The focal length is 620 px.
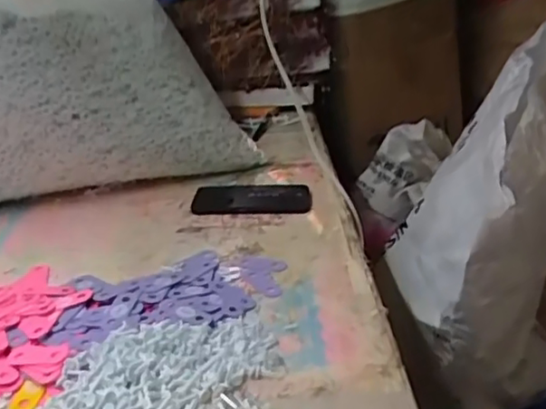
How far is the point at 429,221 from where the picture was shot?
0.83 m

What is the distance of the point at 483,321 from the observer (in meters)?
0.73

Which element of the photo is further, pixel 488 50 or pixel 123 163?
pixel 488 50

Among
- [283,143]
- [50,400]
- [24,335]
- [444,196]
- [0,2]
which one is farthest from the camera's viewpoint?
[283,143]

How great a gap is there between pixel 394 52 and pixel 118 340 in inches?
33.13

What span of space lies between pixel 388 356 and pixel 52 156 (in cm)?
48.7

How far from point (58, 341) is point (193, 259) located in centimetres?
18.5

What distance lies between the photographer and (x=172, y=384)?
21.03 inches

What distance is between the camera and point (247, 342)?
56.8 centimetres

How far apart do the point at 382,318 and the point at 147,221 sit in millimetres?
365

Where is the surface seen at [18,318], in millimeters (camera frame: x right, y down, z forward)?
(-256, 115, 614)

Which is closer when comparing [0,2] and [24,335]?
[24,335]

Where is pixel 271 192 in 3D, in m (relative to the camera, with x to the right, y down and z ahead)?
(-0.003, -0.017, 0.871)

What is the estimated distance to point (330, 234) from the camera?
0.78 metres

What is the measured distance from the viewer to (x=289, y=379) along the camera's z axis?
53.9cm

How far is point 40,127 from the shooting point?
2.466ft

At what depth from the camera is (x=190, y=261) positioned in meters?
0.71

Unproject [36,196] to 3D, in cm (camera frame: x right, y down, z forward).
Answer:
(-33.7, -1.1, 87.0)

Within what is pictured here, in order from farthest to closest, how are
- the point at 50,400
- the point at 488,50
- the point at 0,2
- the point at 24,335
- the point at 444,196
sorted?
the point at 488,50 > the point at 444,196 > the point at 0,2 > the point at 24,335 > the point at 50,400

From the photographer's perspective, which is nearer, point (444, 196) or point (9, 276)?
point (9, 276)

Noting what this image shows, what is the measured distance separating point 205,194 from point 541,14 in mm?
979

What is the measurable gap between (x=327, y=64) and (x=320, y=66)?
1.4 centimetres

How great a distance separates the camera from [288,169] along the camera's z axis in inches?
37.22
